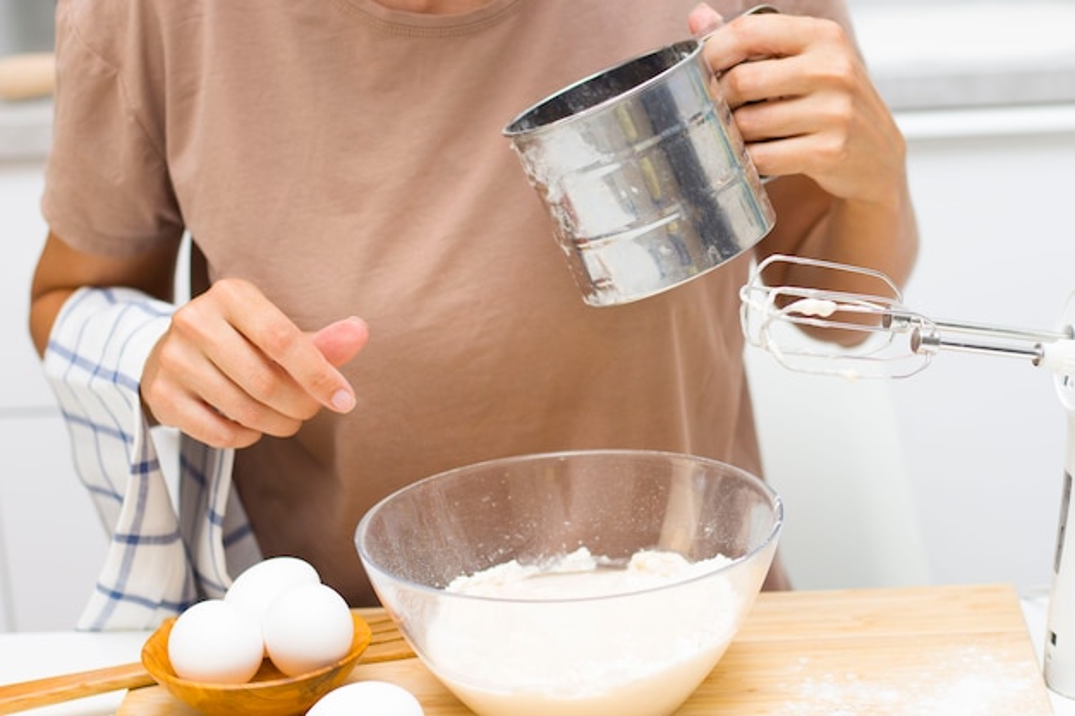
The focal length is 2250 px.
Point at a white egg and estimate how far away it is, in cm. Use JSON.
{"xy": [215, 644], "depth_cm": 114.3}
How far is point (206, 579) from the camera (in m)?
1.345
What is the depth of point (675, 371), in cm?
138.1
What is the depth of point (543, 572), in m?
1.264
